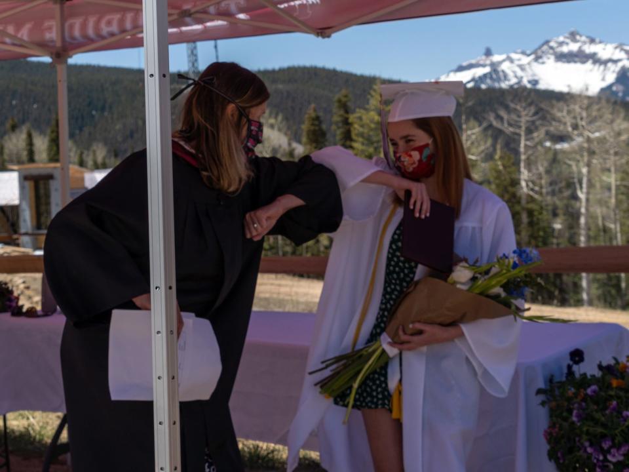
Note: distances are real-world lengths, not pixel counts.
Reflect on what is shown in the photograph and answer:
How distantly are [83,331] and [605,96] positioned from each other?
690 inches

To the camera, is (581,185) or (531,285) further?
(581,185)

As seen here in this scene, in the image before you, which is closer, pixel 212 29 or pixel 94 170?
pixel 212 29

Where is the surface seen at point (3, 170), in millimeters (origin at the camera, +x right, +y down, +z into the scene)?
(-9219, -1953, 25453)

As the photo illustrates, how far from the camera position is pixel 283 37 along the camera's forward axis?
64.1 ft

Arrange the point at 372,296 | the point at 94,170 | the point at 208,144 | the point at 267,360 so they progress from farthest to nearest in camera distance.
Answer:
1. the point at 94,170
2. the point at 267,360
3. the point at 372,296
4. the point at 208,144

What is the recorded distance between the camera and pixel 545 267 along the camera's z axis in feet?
12.3

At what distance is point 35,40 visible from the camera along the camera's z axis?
4.46 metres

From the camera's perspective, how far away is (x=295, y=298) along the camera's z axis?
14555mm

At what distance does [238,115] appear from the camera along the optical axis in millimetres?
2256

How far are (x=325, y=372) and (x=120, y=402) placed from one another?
2.37 feet

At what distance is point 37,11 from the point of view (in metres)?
4.29

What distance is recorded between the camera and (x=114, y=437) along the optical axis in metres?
2.24

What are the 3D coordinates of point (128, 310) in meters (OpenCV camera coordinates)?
(-0.44, 0.17, 2.02)

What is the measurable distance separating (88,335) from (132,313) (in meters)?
0.31

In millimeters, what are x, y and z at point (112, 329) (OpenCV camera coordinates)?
(-466, 215, 1980)

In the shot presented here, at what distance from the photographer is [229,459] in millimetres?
2379

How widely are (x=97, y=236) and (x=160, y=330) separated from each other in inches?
15.9

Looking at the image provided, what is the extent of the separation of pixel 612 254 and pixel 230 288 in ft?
6.37

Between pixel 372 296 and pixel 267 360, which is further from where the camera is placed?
pixel 267 360

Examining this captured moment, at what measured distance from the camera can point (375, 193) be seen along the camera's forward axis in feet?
8.86

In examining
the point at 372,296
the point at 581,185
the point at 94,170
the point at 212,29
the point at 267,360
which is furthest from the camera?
the point at 94,170

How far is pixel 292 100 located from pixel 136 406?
17.2 meters
